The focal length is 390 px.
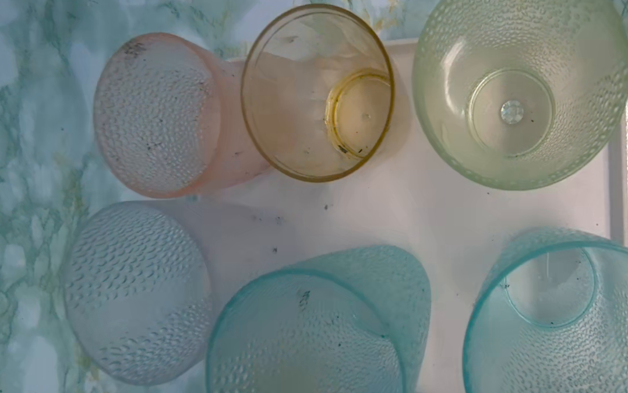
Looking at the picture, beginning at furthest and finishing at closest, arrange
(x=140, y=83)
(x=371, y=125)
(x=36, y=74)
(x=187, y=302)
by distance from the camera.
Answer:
(x=36, y=74) > (x=371, y=125) > (x=140, y=83) > (x=187, y=302)

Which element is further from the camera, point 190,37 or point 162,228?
point 190,37

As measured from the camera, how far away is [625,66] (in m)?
0.108

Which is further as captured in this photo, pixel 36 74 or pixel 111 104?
pixel 36 74

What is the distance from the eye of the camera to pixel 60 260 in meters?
0.372

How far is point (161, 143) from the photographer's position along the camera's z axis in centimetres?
21.5

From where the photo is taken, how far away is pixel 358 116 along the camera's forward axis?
0.251 meters

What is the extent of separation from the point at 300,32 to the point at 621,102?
0.146 m

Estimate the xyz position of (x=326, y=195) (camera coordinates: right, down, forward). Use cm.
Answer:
(1.1, -0.1, 26.7)

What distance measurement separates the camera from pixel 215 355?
0.166 m

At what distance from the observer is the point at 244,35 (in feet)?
0.957

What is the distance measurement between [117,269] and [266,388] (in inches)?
3.38

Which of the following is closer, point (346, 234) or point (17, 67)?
point (346, 234)

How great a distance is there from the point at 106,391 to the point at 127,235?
213mm

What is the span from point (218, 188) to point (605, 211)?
8.38 inches

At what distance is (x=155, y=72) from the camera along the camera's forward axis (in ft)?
0.706

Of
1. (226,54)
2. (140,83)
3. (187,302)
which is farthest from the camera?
(226,54)

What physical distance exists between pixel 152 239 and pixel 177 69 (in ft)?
0.244

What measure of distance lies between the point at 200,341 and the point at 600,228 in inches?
8.33

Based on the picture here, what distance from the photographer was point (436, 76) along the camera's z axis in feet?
0.466

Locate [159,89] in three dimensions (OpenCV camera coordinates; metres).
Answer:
(-0.068, -0.047, 0.214)

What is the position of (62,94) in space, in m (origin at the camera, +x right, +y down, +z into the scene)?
(-0.178, -0.072, 0.363)

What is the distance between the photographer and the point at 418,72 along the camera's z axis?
141 millimetres
